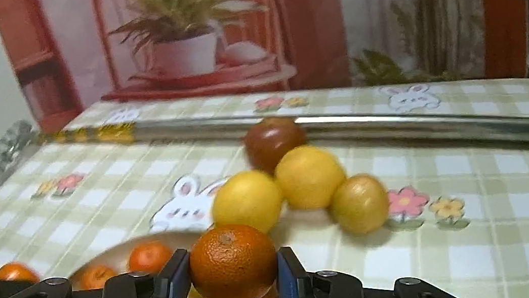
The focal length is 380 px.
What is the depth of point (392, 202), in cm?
31.6
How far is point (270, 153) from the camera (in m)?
0.351
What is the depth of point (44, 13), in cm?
77.1
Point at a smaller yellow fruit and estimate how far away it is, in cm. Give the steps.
Location: (249, 199)
Endpoints: (216, 194), (282, 205)
Size in pixels = sqrt((282 - 216)**2 + (205 - 194)**2) = 67 px
True size ~ 5.4 cm
Depth = focal length * true size / size in pixels = 380 * 5.4 / 67 = 30.6 cm
